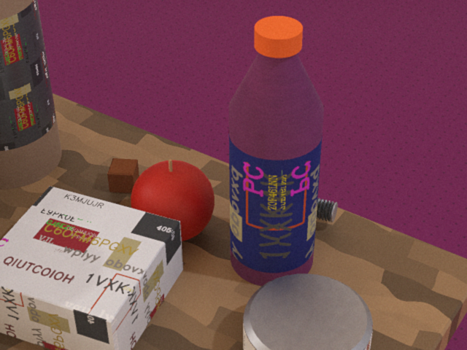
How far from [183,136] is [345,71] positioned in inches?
23.20

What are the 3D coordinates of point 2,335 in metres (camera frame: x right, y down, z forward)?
(-0.161, 0.111, 0.599)

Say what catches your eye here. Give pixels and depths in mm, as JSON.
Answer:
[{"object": "bottle", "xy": [274, 158], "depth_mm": 559}]

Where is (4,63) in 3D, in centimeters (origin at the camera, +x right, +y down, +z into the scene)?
(-17.4, -8.5, 65.5)

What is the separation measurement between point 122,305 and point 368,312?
0.162m

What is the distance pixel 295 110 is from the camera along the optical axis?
547 mm

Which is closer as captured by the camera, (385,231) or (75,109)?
(385,231)

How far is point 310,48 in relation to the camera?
9.077ft

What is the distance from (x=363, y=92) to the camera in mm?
2561

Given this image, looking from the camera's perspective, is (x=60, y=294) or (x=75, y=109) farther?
(x=75, y=109)

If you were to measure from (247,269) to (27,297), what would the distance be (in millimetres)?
161

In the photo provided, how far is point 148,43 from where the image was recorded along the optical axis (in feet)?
9.181

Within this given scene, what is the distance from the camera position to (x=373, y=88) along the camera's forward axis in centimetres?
257.9

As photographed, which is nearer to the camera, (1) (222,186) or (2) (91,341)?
(2) (91,341)

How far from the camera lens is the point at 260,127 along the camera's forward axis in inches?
21.60

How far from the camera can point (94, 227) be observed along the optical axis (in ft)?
2.006

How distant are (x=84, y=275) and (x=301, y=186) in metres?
0.157

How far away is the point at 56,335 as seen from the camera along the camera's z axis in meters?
0.575
